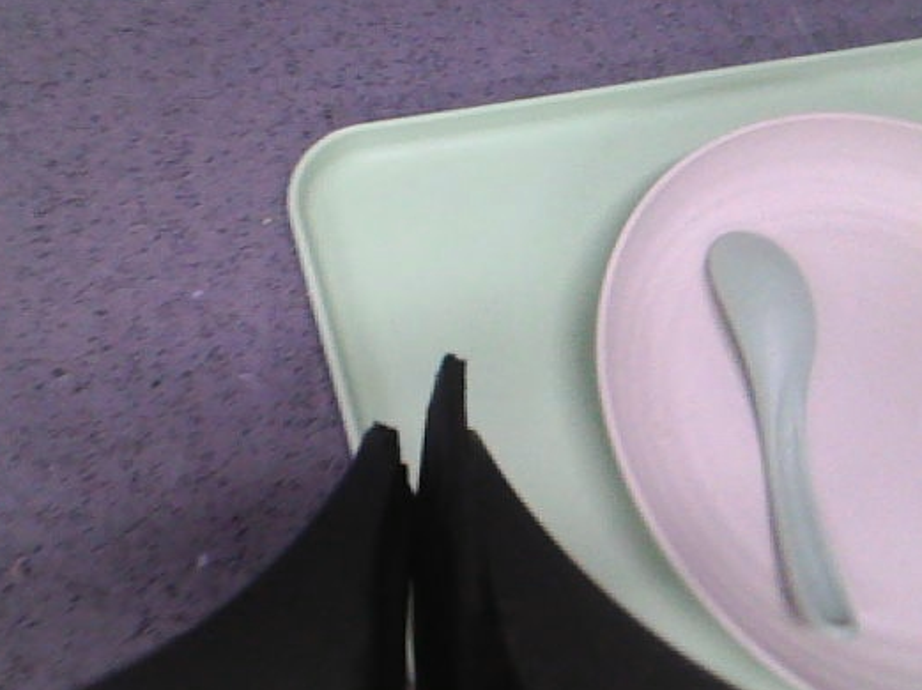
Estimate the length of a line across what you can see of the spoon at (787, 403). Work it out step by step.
Physical span ~ 14.1 cm
Edges: (747, 232), (842, 633)
Span in pixels = sqrt((842 - 747)**2 + (633 - 232)**2) = 412 px
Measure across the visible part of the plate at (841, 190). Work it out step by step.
Physical span ~ 19.9 cm
Edges: (796, 115), (796, 683)
Span in pixels = 683 - 115 = 568 px
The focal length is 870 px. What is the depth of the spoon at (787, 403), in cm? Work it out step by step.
Distance from the camera = focal length * physical span / span in pixels = 870 * 14.1 / 412 = 29.8 cm
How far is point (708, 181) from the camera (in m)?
0.32
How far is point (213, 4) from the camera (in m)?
0.36
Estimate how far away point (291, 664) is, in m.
0.07
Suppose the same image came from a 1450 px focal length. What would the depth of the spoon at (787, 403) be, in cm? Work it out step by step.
Distance from the camera = focal length * physical span / span in pixels = 1450 * 14.1 / 412 = 49.6 cm
